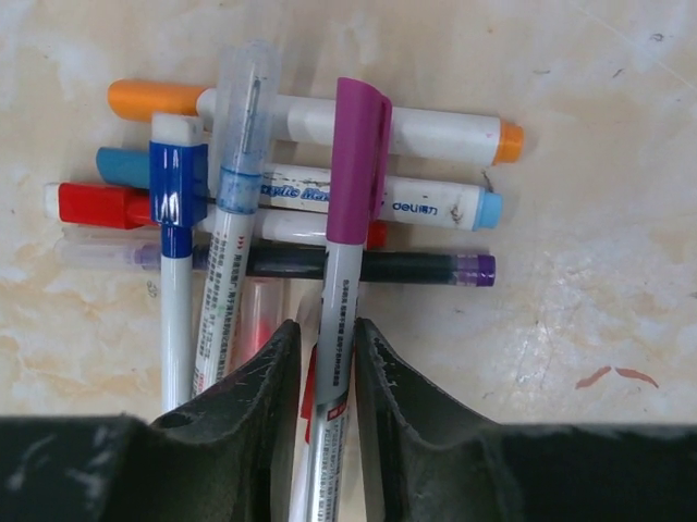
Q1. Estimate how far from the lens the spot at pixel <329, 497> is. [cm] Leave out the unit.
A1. 14.0

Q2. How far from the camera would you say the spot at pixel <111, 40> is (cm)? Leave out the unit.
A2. 14.9

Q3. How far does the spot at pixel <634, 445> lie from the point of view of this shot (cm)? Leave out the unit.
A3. 3.4

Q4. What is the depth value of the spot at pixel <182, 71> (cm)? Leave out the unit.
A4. 14.7

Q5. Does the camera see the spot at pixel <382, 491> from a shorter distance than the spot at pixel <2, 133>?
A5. yes

